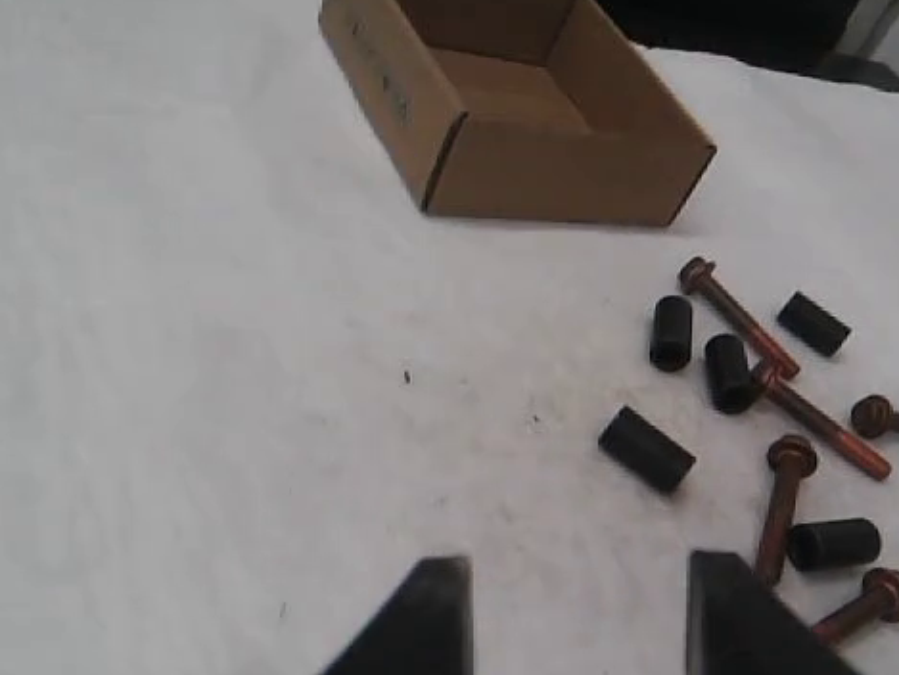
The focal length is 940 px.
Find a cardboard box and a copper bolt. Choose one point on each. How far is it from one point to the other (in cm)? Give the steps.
Cardboard box: at (535, 91), depth ≈ 54.5 cm
Copper bolt: at (696, 273), depth ≈ 45.0 cm
Difference in the image plane ≈ 13.9 cm
Depth difference = 54.5 - 45.0 = 9.5 cm
Total distance = sqrt(difference in the image plane^2 + depth difference^2) = sqrt(13.9^2 + 9.5^2) = 16.8 cm
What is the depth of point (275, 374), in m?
0.31
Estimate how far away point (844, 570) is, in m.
0.36
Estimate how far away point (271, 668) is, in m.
0.24
